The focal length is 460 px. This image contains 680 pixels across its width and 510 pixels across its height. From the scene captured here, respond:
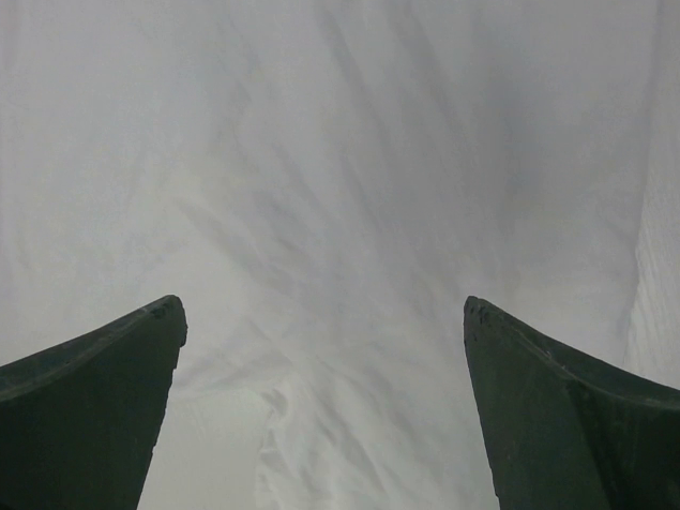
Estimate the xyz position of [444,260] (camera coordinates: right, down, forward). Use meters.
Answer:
(0.051, 0.003, 0.222)

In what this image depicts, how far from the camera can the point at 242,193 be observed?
0.247 metres

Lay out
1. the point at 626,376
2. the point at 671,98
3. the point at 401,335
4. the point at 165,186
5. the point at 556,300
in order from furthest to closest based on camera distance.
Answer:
the point at 165,186 → the point at 401,335 → the point at 556,300 → the point at 671,98 → the point at 626,376

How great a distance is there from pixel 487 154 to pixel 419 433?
0.149 m

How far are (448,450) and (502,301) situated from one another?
0.291 feet

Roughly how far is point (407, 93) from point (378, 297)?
10.0 cm

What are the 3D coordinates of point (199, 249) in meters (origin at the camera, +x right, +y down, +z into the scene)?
(-0.081, -0.003, 0.264)

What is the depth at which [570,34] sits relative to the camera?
185 mm

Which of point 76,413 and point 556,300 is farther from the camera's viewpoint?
point 556,300

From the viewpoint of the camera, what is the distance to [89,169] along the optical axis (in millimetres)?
276

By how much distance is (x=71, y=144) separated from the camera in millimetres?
276

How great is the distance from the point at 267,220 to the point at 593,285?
0.529ft

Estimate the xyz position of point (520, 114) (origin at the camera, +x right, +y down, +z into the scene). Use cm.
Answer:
(7.8, -6.1, 19.7)

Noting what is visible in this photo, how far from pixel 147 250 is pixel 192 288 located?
3.7 cm

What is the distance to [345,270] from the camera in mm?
239

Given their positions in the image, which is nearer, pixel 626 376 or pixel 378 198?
pixel 626 376

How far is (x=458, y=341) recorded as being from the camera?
0.753 feet

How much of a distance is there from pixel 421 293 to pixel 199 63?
0.541ft

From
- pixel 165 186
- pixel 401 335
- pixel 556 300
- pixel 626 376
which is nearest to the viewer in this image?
pixel 626 376

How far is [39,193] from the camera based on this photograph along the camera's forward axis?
293mm

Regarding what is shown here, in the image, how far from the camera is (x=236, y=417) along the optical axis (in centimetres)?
28.5

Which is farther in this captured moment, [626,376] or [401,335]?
[401,335]

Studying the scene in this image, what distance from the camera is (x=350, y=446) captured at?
0.866 feet
